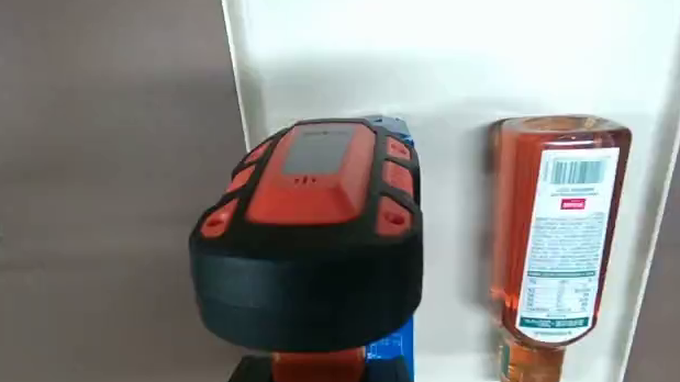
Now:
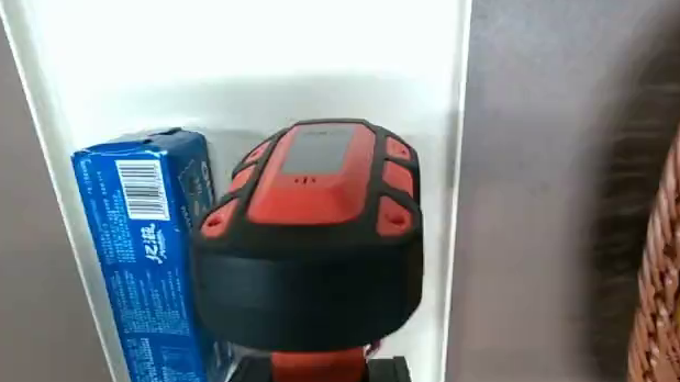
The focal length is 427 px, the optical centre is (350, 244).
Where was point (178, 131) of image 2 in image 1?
[384, 119]
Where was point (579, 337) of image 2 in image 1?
out of view
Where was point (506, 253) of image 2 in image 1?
out of view
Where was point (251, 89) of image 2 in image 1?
[459, 74]
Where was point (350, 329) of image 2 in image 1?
on the gripper
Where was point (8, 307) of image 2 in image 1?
[186, 300]
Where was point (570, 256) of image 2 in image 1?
out of view
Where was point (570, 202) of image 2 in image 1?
out of view
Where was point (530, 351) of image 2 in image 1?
out of view
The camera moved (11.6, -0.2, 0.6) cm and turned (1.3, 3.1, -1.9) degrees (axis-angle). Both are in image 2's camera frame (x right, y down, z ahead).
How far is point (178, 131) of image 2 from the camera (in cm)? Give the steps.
In image 1: (384, 119)
Lens distortion: small
Corrected for the turn = (384, 119) rotated by (-1.3, -3.1, 1.9) degrees = (365, 131)
Parallax in x = 365 - 178 = 187 px
Pixels from centre = 365 - 350 = 15 px
Depth = (focal length × move right - pixels from centre × move ahead) / parallax = (427 × 11.6 - 15 × 0.6) / 187 = (4953.2 - 9) / 187 = 4944.2 / 187 = 26.4 cm
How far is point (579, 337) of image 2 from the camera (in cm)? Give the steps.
In image 1: out of view, so can't triangulate
Depth by eye ≈ 30.7 cm
